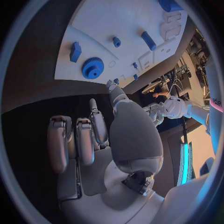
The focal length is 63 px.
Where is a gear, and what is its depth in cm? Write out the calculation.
Location: (93, 68)
Edges: (92, 57), (92, 79)
Size in the image = 79 − 57 = 22 px
Real size ≈ 4.7 cm
Distance from the camera = focal length × real size / size in the image = 63 × 4.7 / 22 = 13.5 cm
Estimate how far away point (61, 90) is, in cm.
16.7
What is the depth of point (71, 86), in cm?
17.9
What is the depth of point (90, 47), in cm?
9.9
